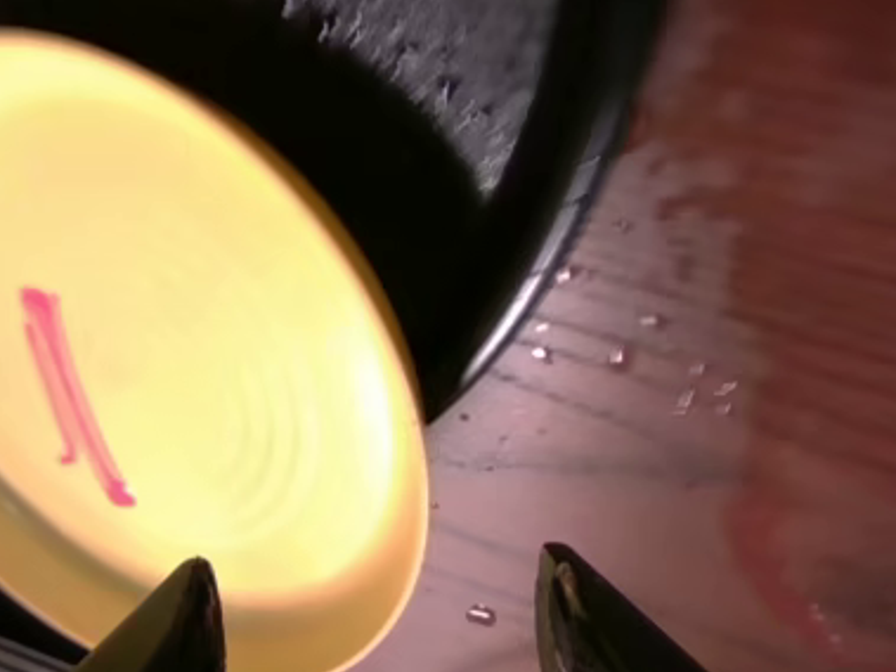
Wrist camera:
- How far off is the yellow plate at <119, 360> from whoever took this picture?
- approx. 21.4 cm
- Should the hand be moved left or right to match up with the yellow plate at <119, 360>?
- left
